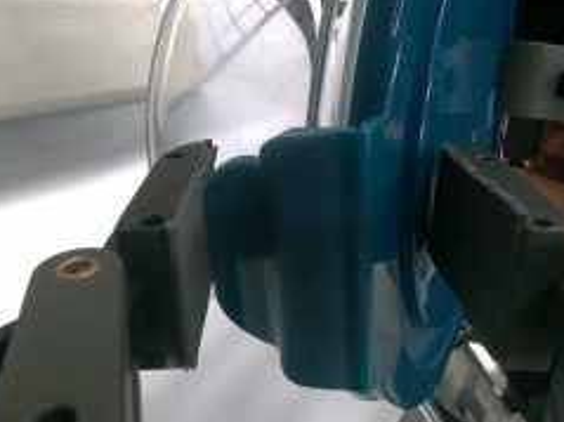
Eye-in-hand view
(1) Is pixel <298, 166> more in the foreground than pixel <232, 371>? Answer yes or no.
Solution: yes
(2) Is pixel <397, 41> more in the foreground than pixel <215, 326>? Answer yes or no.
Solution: yes
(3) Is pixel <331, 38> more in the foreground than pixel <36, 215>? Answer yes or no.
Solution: yes
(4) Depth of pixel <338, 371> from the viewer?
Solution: ~0.098 metres
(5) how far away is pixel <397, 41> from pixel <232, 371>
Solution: ~0.256 metres
